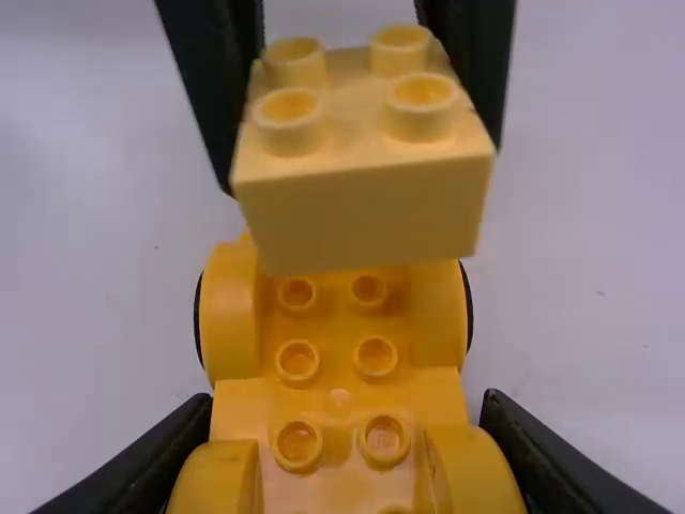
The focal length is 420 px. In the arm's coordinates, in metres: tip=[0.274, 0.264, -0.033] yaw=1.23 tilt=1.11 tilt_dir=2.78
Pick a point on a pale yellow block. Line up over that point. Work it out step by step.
Pale yellow block: pixel (359, 214)
Spot straight below the gripper: (346, 415)
Gap right in the image ~ 0.000 m
Gap up in the image ~ 0.009 m
Image right, in the arm's axes = (cos(yaw), sin(yaw)) = (cos(1.23), sin(1.23)) = (0.334, 0.942)
Image up, in the arm's axes = (-sin(yaw), cos(yaw)) = (-0.942, 0.334)
Move = gap right * image right + gap up * image up = 0.000 * (0.334, 0.942) + 0.009 * (-0.942, 0.334) = (-0.008, 0.003) m
New position = tip + move = (0.274, 0.264) + (-0.008, 0.003) = (0.266, 0.267) m
Distance to move = sqrt((-0.008)**2 + 0.003**2) = 0.009 m
Already lined up (within 0.02 m)? 0.009 < 0.02, so yes
